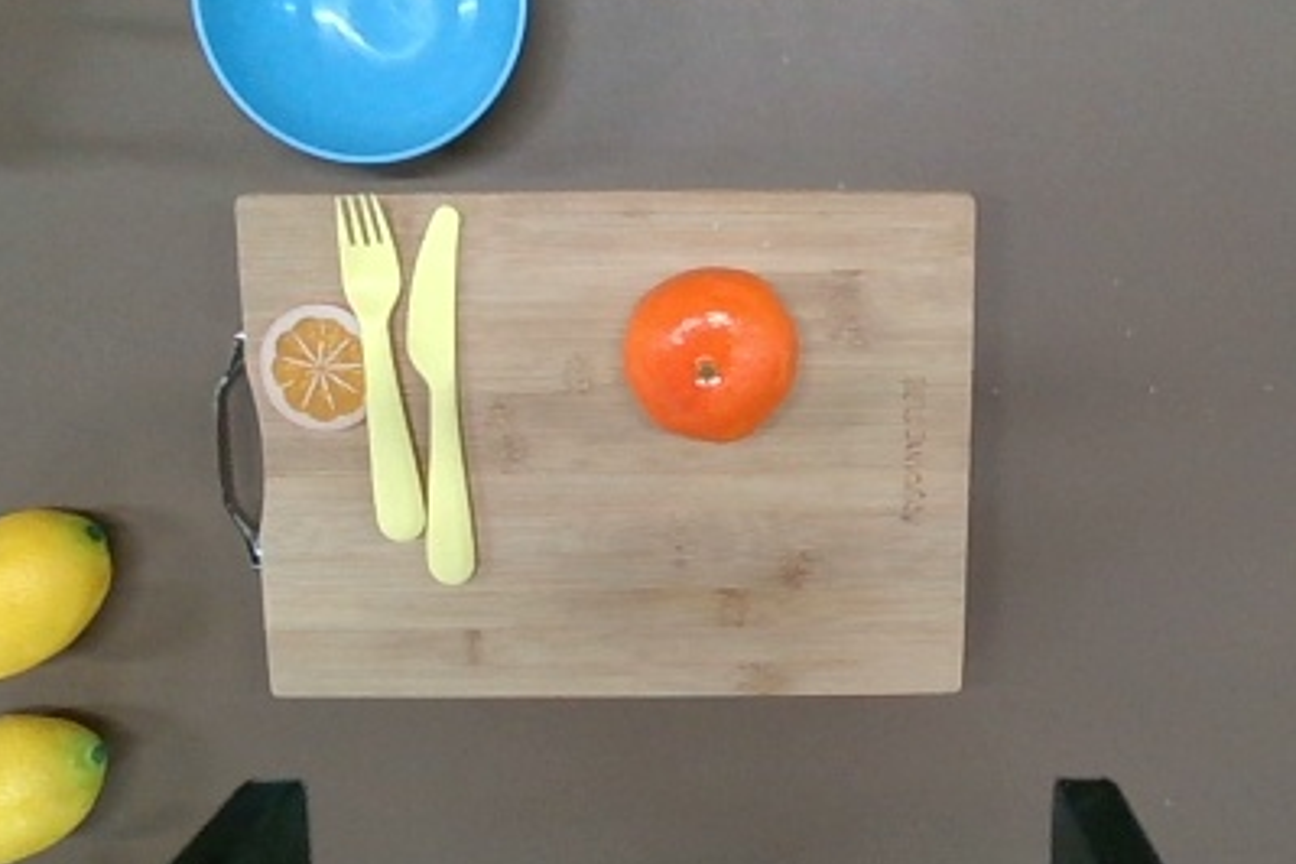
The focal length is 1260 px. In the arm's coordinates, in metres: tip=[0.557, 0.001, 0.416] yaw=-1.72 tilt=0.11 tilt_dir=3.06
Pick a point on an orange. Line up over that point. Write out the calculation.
Orange: pixel (712, 332)
Spot straight below the gripper: (732, 316)
Gap right in the image ~ -0.008 m
Gap up in the image ~ -0.006 m
Image right, in the arm's axes = (cos(yaw), sin(yaw)) = (cos(-1.72), sin(-1.72)) = (-0.149, -0.989)
Image up, in the arm's axes = (-sin(yaw), cos(yaw)) = (0.989, -0.149)
Move = gap right * image right + gap up * image up = -0.008 * (-0.149, -0.989) + (-0.006) * (0.989, -0.149) = (-0.005, 0.009) m
Goal = tip + move = (0.557, 0.001) + (-0.005, 0.009) = (0.552, 0.010) m
Distance to move = sqrt((-0.005)**2 + 0.009**2) = 0.010 m
Lined up before moving (within 0.02 m)? 0.010 < 0.02, so yes
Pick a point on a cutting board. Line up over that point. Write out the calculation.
Cutting board: pixel (787, 560)
Spot straight below the gripper: (732, 316)
Gap right in the image ~ 0.021 m
Gap up in the image ~ -0.125 m
Image right, in the arm's axes = (cos(yaw), sin(yaw)) = (cos(-1.72), sin(-1.72)) = (-0.149, -0.989)
Image up, in the arm's axes = (-sin(yaw), cos(yaw)) = (0.989, -0.149)
Move = gap right * image right + gap up * image up = 0.021 * (-0.149, -0.989) + (-0.125) * (0.989, -0.149) = (-0.127, -0.002) m
Goal = tip + move = (0.557, 0.001) + (-0.127, -0.002) = (0.430, -0.001) m
Distance to move = sqrt((-0.127)**2 + (-0.002)**2) = 0.127 m
Lined up before moving (within 0.02 m)? 0.127 >= 0.02, so no
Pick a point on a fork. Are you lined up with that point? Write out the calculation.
Fork: pixel (368, 254)
Spot straight below the gripper: (732, 316)
Gap right in the image ~ -0.161 m
Gap up in the image ~ 0.022 m
Image right, in the arm's axes = (cos(yaw), sin(yaw)) = (cos(-1.72), sin(-1.72)) = (-0.149, -0.989)
Image up, in the arm's axes = (-sin(yaw), cos(yaw)) = (0.989, -0.149)
Move = gap right * image right + gap up * image up = -0.161 * (-0.149, -0.989) + 0.022 * (0.989, -0.149) = (0.046, 0.156) m
Goal = tip + move = (0.557, 0.001) + (0.046, 0.156) = (0.603, 0.157) m
Distance to move = sqrt(0.046**2 + 0.156**2) = 0.163 m
Lined up (within 0.02 m)? 0.163 >= 0.02, so no
